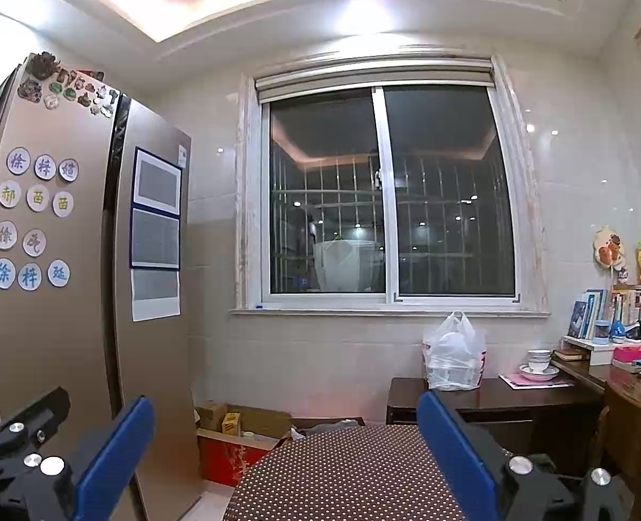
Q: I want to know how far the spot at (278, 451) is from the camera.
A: Depth: 62.4 centimeters.
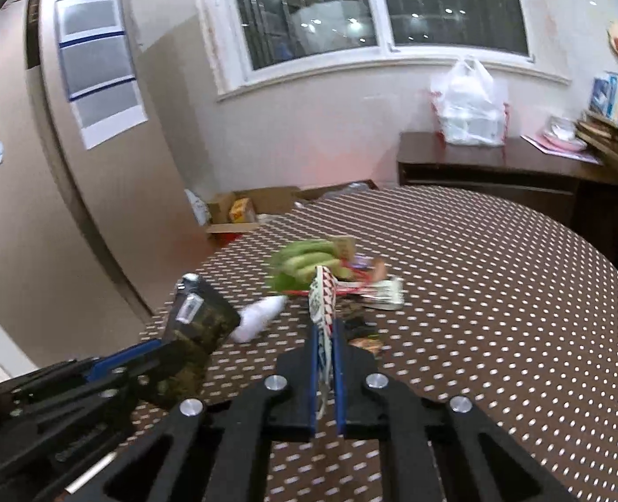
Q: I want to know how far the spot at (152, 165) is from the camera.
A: Depth: 88.0 centimeters.
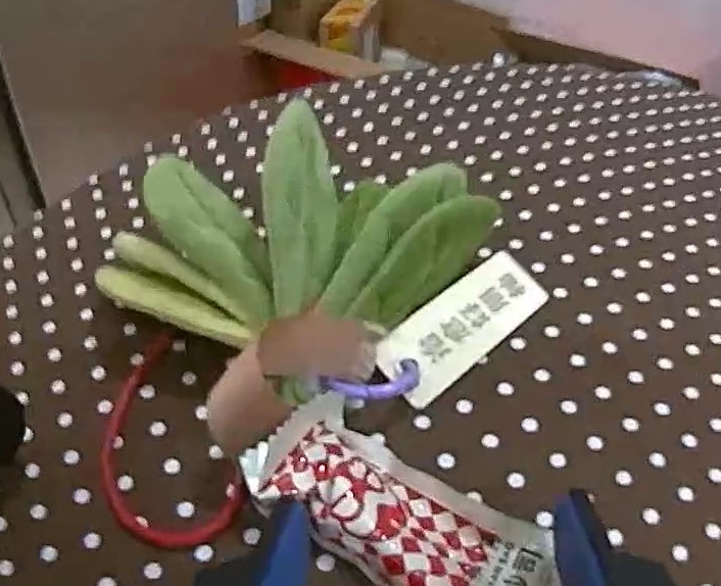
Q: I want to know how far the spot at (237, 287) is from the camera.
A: Depth: 15.5 centimeters.
